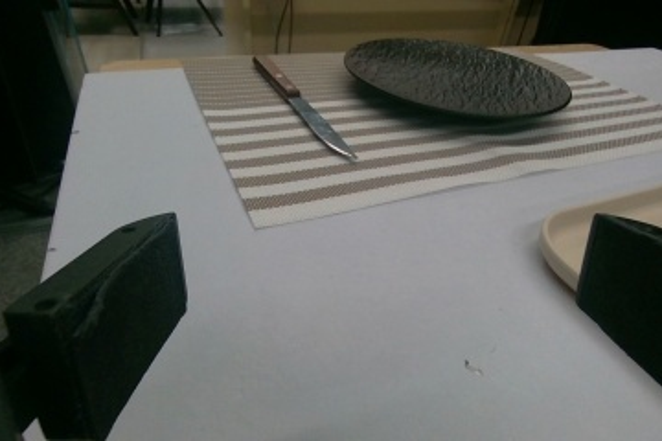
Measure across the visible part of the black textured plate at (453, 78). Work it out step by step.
Real size ≈ 20.0 cm
Edge pixels: (346, 56), (568, 100)
Size in pixels = sqrt((568 - 346)^2 + (100 - 56)^2) = 226 px
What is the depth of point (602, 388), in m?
0.150
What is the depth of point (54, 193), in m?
1.232
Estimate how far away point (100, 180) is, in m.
0.228
